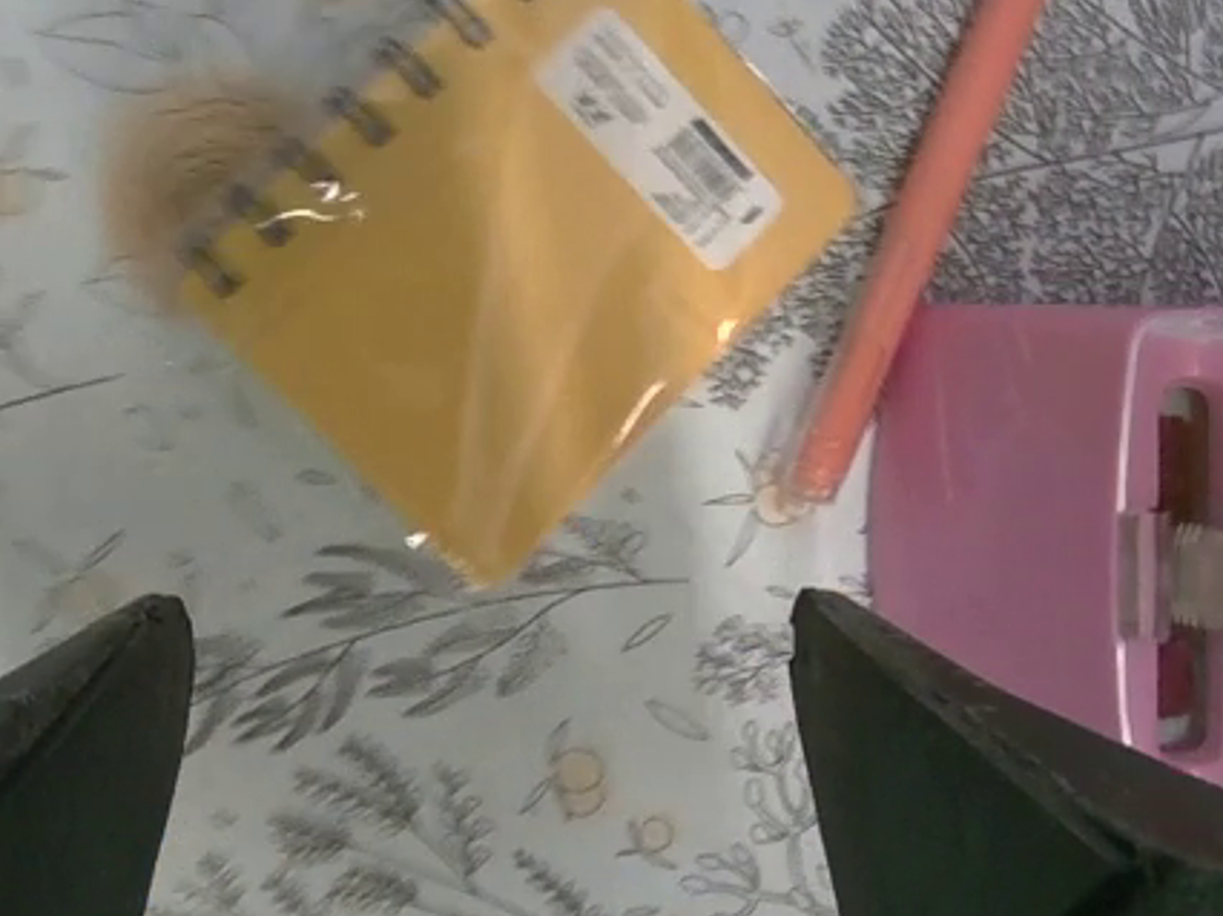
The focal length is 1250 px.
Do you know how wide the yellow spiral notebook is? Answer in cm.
approximately 10.5 cm

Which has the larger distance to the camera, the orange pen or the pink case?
the orange pen

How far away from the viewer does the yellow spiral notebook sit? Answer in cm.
approximately 22.9 cm

